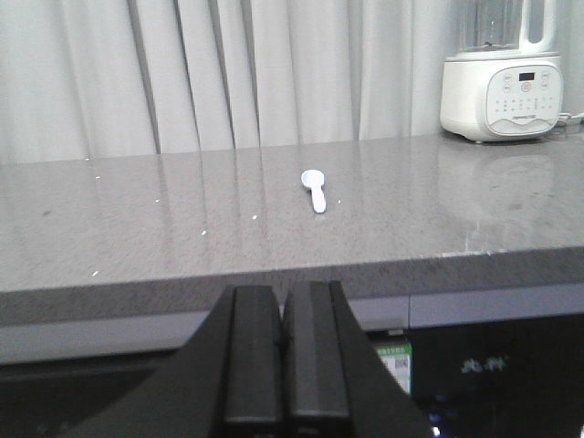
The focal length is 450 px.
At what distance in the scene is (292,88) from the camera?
1.04 metres

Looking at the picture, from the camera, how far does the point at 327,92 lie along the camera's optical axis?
1044 millimetres

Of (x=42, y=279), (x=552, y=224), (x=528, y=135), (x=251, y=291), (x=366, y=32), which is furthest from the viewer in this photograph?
(x=366, y=32)

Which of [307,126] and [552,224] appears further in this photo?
[307,126]

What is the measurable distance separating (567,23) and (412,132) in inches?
16.47

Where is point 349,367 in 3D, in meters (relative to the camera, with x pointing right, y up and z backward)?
(0.013, -0.031, -0.086)

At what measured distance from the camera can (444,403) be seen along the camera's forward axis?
0.53 m

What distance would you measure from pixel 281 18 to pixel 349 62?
179 millimetres

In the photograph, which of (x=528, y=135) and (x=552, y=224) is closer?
(x=552, y=224)

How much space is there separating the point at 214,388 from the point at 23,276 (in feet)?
1.61

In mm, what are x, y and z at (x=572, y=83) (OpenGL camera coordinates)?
(682, 279, -1058)

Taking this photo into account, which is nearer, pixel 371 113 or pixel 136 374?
pixel 136 374

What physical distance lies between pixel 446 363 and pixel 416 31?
760mm

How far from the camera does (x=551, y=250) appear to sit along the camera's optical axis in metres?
0.46

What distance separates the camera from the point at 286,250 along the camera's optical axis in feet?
1.64

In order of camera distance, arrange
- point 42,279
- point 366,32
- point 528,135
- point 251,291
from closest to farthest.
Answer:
point 251,291, point 42,279, point 528,135, point 366,32

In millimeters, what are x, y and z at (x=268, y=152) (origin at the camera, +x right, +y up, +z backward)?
(-28, 110, -1003)

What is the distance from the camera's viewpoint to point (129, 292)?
1.510ft

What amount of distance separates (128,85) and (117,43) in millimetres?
92

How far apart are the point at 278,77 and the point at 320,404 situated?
1000mm

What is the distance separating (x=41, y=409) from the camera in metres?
0.49

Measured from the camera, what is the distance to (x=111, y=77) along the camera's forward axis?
1.03 meters

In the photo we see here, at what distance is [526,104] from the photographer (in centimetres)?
86.7
